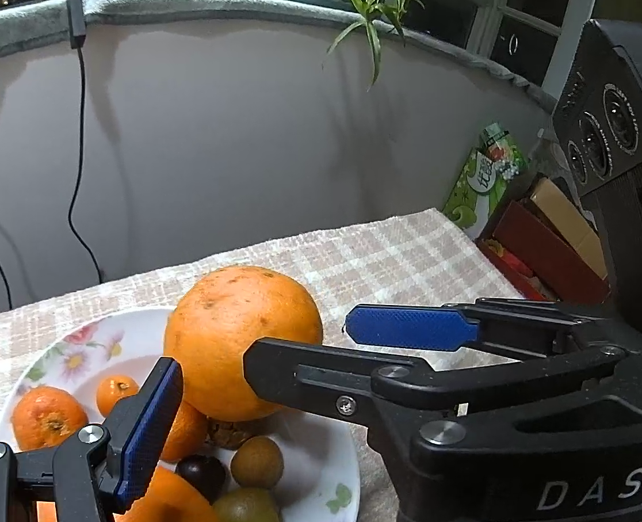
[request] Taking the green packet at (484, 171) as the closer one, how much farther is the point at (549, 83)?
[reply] about 65.4cm
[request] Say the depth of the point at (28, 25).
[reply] about 17.5cm
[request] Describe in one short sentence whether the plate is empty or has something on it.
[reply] The plate is filled with several pieces of fruit.
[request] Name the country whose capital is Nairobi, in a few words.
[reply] Kenya
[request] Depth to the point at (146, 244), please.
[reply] about 42.9cm
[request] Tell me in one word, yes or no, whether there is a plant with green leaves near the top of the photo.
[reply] Yes
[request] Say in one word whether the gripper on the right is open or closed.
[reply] Open
